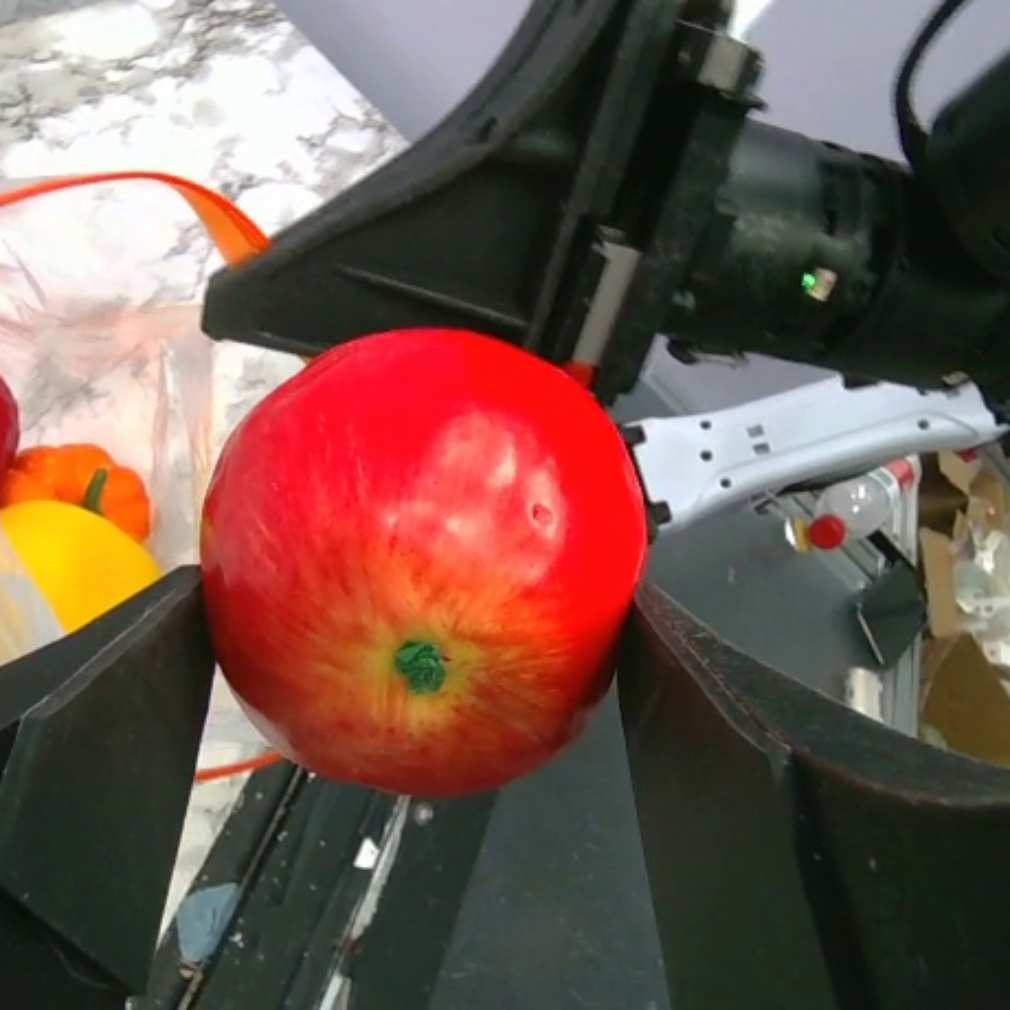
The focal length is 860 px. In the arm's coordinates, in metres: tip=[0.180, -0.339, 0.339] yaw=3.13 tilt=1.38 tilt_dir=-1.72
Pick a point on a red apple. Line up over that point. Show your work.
Red apple: at (420, 550)
Spot straight below the gripper: (410, 601)
Error right in the image ≈ -0.019 m
Error up in the image ≈ -0.004 m
Image right, in the arm's axes = (cos(yaw), sin(yaw)) = (cos(3.13), sin(3.13)) = (-1.000, 0.012)
Image up, in the arm's axes = (-sin(yaw), cos(yaw)) = (-0.012, -1.000)
Move = error right · image right + error up · image up = -0.019 · (-1.000, 0.012) + (-0.004) · (-0.012, -1.000) = (0.019, 0.004) m
Target = tip + move = (0.180, -0.339) + (0.019, 0.004) = (0.199, -0.335) m
Length of the move = √(0.019² + 0.004²) = 0.019 m
Already lined up (within 0.02 m)? 0.019 < 0.02, so yes
